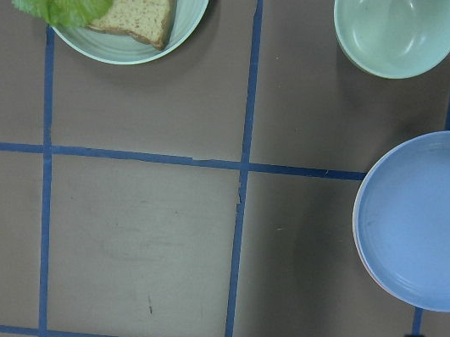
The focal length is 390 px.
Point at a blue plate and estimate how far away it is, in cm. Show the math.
Location: (436, 209)
Opposite edges: (436, 132), (436, 310)
Size in the image = 310 − 132 = 178 px
True size ≈ 20.9 cm
Distance = focal length × true size ÷ size in the image = 390 × 20.9 ÷ 178 = 45.8 cm
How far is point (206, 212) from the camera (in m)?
0.493
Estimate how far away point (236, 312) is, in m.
0.510
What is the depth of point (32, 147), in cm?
48.4
